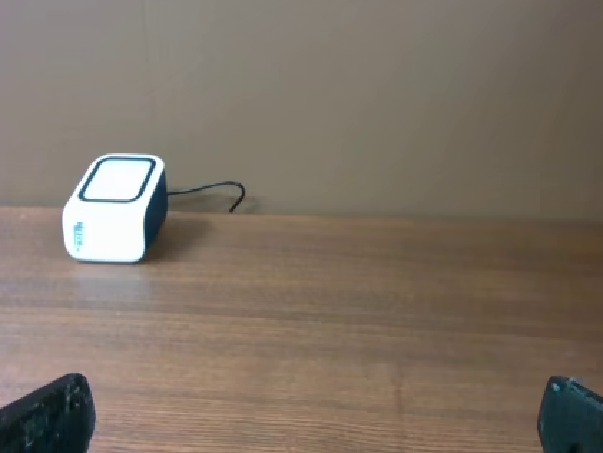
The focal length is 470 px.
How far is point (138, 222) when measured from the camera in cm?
49.4

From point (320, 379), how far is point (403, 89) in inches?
14.82

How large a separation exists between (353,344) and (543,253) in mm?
299

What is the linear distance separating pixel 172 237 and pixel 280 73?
241 mm

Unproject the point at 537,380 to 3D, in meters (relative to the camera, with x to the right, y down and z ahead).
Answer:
(0.185, 0.121, 0.356)

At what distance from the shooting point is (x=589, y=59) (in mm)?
545

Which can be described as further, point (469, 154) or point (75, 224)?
point (469, 154)

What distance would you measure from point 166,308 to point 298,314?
0.407 feet

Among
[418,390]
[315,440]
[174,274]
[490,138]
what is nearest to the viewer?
[315,440]

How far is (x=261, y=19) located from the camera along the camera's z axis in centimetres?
55.0

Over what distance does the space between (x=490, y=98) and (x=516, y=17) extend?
0.094 metres

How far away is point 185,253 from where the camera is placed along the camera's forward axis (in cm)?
53.7

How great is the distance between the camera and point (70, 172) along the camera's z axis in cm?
64.5

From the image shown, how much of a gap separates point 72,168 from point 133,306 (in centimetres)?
29.7

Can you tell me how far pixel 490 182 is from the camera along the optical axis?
61.7 cm

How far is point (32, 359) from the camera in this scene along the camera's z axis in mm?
376

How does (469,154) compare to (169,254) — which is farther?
(469,154)

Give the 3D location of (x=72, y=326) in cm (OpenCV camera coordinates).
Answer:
(-20.2, 8.8, 41.5)

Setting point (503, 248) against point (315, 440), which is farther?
point (503, 248)

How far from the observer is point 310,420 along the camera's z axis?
321 millimetres

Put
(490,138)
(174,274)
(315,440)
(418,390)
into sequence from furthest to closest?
(490,138), (174,274), (418,390), (315,440)

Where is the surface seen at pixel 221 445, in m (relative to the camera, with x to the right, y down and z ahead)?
(-0.052, 0.142, 0.303)

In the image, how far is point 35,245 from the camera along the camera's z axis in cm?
55.2
